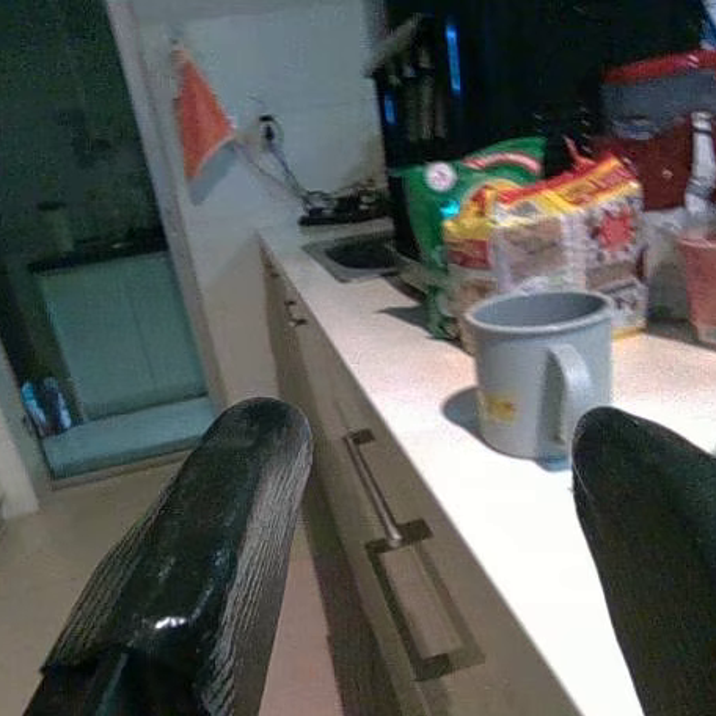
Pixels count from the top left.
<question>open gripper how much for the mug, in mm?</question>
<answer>75 millimeters</answer>
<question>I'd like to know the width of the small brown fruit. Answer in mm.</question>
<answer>No small brown fruit visible</answer>
